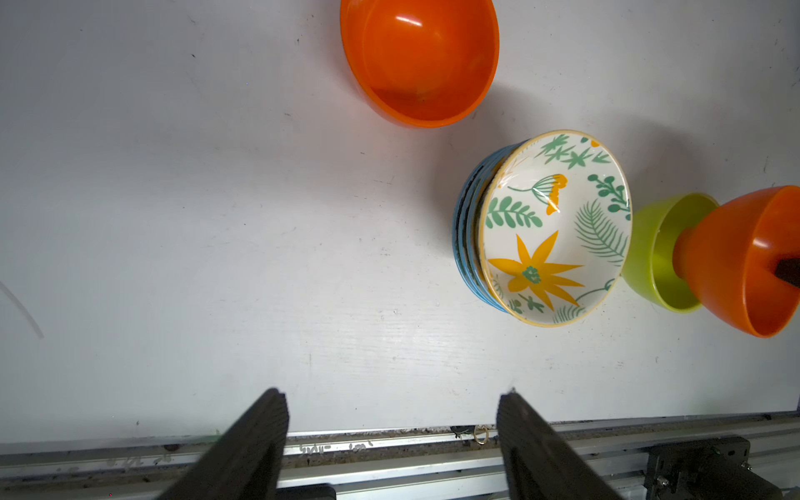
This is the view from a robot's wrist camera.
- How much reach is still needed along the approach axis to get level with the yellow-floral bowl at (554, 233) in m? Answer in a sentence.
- Looking down the gripper's axis, the fingertips are behind the yellow-floral bowl at (554, 233) by 0.148 m.
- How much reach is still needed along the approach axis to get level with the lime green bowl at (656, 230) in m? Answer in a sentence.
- Looking down the gripper's axis, the fingertips are behind the lime green bowl at (656, 230) by 0.172 m.
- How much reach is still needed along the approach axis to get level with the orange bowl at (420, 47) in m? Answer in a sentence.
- Looking down the gripper's axis, the fingertips are behind the orange bowl at (420, 47) by 0.207 m.
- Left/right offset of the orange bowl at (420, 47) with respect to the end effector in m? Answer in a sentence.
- The side-to-side move that centers the gripper on the orange bowl at (420, 47) is 0.020 m right.
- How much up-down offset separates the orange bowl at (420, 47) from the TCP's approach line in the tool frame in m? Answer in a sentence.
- In the wrist view, the vertical jog that puts the tool tip in line with the orange bowl at (420, 47) is 0.119 m up.
